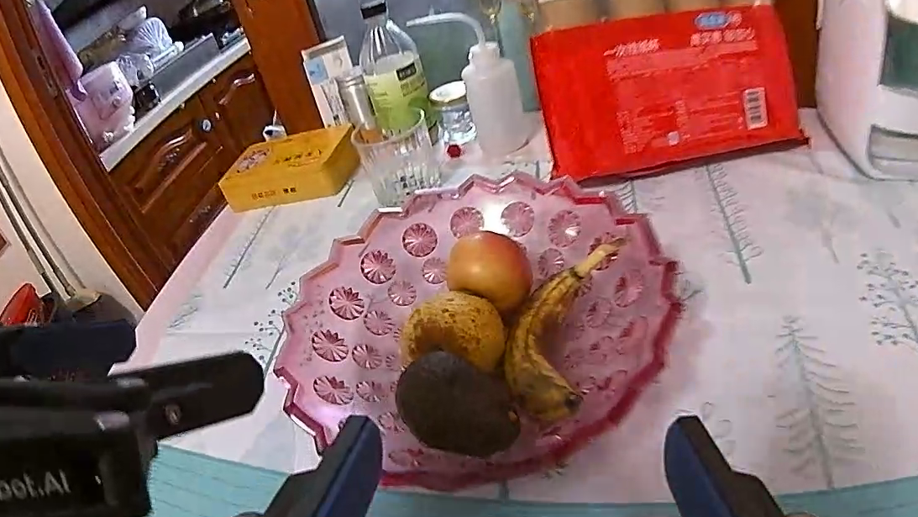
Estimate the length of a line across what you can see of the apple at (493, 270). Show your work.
Real size ≈ 6.5 cm
Endpoints: (451, 249), (530, 289)
Size in the image = sqrt((530 - 451)^2 + (289 - 249)^2) = 89 px
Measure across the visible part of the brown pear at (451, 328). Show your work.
Real size ≈ 7.0 cm
Endpoints: (404, 324), (507, 334)
Size in the image = sqrt((507 - 404)^2 + (334 - 324)^2) = 103 px
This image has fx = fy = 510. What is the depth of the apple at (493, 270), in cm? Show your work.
Distance from the camera = focal length * real size / size in the image = 510 * 6.5 / 89 = 37.2 cm
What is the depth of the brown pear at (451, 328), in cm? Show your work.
Distance from the camera = focal length * real size / size in the image = 510 * 7.0 / 103 = 34.7 cm
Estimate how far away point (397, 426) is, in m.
0.32
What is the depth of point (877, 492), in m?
0.25
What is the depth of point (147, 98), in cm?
115.2
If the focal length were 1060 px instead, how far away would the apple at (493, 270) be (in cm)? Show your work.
Distance from the camera = focal length * real size / size in the image = 1060 * 6.5 / 89 = 77.4 cm
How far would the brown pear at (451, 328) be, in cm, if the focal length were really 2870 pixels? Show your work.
Distance from the camera = focal length * real size / size in the image = 2870 * 7.0 / 103 = 195.0 cm
